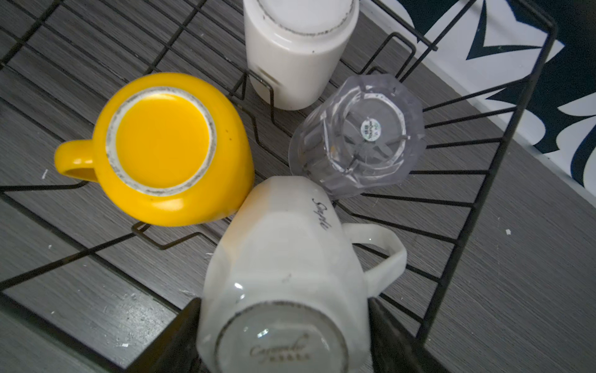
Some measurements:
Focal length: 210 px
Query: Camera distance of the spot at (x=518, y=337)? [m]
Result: Around 0.249 m
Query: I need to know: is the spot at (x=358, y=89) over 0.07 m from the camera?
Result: Yes
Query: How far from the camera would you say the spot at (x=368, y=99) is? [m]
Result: Around 0.122 m
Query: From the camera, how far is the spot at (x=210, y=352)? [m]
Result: Around 0.066 m
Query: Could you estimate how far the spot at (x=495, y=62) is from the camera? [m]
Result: Around 0.264 m
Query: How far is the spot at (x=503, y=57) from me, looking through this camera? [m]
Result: Around 0.256 m
